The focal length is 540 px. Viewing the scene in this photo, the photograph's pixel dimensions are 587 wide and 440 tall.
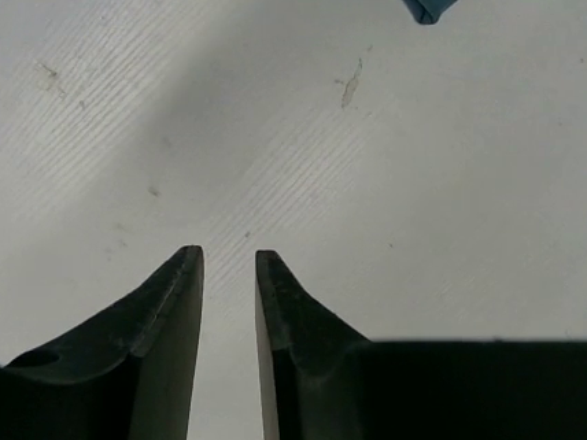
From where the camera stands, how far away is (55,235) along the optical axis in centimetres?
30.7

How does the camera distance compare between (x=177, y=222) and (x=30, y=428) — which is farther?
(x=177, y=222)

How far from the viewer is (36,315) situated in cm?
32.0

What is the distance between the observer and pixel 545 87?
33.9 centimetres

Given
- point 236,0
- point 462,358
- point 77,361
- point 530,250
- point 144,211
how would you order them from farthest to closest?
point 530,250
point 144,211
point 236,0
point 77,361
point 462,358

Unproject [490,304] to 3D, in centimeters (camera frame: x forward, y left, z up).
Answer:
(38.1, -13.4, -5.8)

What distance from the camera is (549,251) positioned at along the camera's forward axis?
0.377m

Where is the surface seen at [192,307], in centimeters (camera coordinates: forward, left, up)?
(13.0, 2.5, -2.1)

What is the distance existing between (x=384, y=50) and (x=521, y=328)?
0.219 meters

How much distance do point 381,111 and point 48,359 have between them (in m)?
0.280

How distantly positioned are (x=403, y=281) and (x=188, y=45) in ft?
0.664

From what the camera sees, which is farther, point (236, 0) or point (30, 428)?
point (236, 0)

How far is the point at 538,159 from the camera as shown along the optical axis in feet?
1.161

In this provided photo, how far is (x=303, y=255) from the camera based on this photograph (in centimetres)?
34.2

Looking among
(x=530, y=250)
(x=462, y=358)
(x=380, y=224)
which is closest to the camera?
(x=462, y=358)

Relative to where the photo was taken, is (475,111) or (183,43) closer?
(183,43)

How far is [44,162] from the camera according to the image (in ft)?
0.962

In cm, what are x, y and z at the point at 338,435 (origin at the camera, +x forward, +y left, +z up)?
(4.1, -0.3, -1.6)

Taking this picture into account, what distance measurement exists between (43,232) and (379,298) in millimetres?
216

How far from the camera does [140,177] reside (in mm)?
307

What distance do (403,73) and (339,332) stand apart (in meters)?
0.259

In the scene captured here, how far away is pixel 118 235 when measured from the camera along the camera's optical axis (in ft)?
1.033

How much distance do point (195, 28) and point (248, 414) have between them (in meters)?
0.254
